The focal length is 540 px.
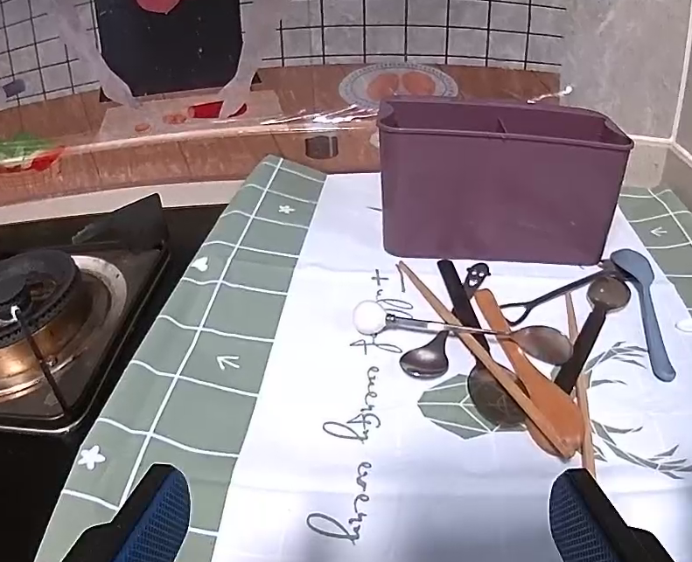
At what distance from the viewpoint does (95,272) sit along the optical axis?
0.400 m

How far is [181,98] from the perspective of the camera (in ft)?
1.752

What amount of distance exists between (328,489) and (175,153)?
16.97 inches

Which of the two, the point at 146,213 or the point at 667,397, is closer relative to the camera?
the point at 667,397

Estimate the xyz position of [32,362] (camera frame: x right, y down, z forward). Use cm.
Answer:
(-20.7, 5.0, 30.9)

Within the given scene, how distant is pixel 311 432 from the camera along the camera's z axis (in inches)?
10.87

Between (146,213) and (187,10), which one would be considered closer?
(146,213)

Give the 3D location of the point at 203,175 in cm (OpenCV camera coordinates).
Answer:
(-15.5, -11.7, 56.7)

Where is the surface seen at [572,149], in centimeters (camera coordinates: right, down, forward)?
(15.8, -9.5, 34.9)

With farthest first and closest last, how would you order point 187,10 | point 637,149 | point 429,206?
point 637,149 > point 187,10 > point 429,206

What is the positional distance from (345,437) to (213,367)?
95 millimetres

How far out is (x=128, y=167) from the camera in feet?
1.850

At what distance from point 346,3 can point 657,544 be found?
1.686 ft

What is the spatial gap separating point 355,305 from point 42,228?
0.364m

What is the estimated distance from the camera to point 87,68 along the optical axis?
20.21 inches

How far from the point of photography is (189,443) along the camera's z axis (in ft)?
0.865

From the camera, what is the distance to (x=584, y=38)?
472mm

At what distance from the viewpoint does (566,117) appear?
408mm

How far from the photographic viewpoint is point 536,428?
0.882ft

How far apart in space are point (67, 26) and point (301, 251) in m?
0.378

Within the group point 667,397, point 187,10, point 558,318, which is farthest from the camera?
point 187,10

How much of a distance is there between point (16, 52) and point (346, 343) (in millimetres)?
516

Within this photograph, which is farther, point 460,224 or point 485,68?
point 485,68
